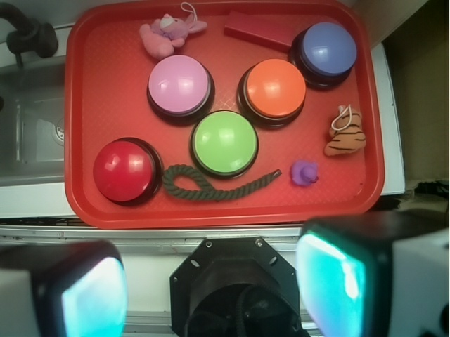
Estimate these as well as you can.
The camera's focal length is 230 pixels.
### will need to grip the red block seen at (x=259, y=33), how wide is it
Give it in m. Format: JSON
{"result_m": 0.034}

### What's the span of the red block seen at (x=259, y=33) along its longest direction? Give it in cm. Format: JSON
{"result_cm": 8.9}

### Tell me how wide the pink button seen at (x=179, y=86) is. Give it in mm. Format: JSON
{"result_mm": 74}

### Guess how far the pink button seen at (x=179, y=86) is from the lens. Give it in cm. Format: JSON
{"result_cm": 26.7}

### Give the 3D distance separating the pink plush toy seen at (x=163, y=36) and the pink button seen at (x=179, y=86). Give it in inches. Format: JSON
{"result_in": 2.8}

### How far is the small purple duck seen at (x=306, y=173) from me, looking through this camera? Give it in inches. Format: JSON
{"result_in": 11.3}

